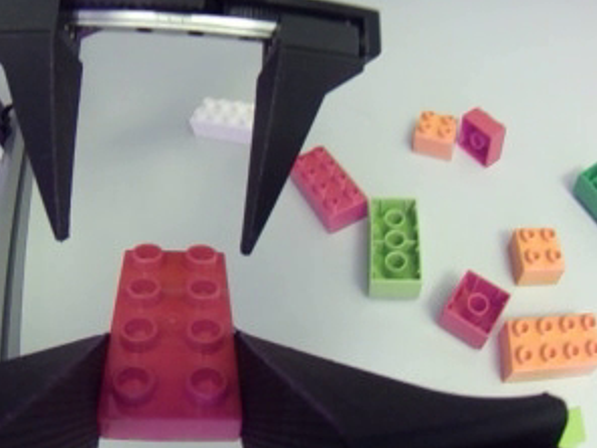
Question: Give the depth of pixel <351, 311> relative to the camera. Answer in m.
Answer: Looks like 0.276 metres.

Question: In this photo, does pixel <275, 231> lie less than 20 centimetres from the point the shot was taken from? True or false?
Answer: false

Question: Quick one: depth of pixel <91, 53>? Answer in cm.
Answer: Close to 55.6 centimetres.

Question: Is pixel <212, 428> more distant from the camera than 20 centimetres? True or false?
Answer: false

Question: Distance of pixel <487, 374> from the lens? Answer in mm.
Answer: Around 240 millimetres.

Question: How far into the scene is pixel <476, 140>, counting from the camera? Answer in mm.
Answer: 330 millimetres from the camera.

